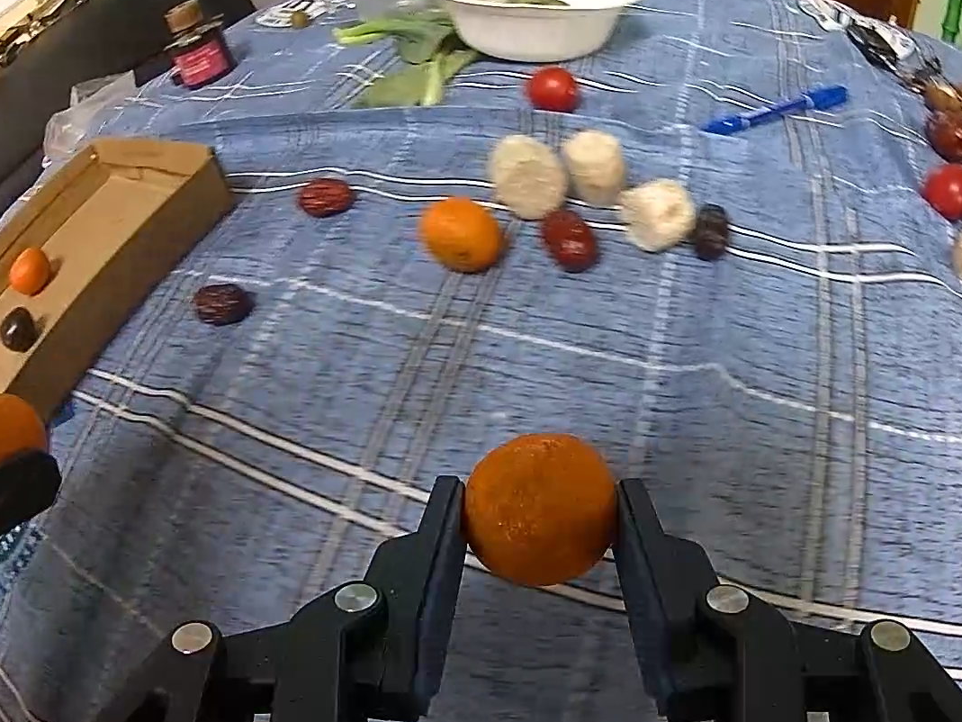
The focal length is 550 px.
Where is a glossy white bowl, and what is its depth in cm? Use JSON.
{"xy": [539, 33], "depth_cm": 31.9}
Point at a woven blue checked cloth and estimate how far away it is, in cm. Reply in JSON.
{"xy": [874, 436], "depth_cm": 16.8}
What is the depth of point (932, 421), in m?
0.166
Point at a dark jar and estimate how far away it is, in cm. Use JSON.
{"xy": [199, 54], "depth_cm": 40.8}
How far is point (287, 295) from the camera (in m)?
0.230
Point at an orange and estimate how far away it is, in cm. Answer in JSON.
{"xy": [539, 509], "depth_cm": 10.5}
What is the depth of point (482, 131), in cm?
29.4
